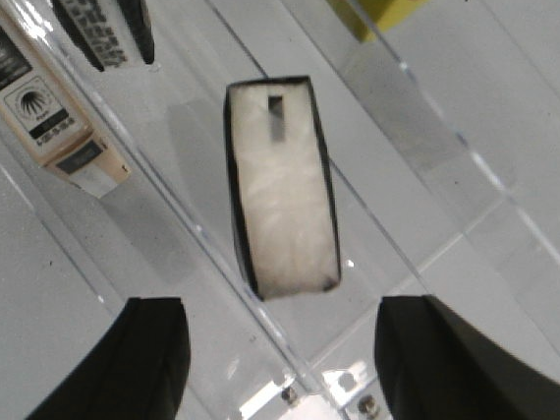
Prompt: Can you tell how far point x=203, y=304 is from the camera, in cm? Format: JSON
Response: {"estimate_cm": 26.5}

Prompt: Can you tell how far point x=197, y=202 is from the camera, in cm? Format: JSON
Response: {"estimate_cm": 27.0}

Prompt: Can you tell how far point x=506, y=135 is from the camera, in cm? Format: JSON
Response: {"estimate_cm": 30.5}

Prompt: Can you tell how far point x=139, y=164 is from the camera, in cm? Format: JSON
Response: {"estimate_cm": 26.6}

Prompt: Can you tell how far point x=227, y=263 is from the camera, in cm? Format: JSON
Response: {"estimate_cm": 26.9}

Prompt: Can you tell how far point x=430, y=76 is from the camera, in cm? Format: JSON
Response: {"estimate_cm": 30.2}

